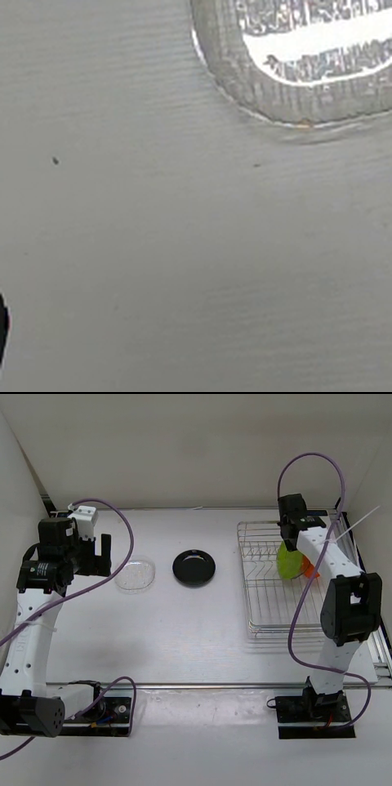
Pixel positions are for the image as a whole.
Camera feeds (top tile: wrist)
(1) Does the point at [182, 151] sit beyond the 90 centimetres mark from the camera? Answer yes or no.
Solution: no
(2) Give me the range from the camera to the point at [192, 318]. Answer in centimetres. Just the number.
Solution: 41.2
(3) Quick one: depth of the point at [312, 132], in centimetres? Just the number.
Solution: 41.0
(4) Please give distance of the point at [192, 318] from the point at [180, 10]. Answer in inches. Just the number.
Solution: 6.5
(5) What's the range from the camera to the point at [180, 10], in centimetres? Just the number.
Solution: 42.1
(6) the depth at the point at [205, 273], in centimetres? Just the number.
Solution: 41.3
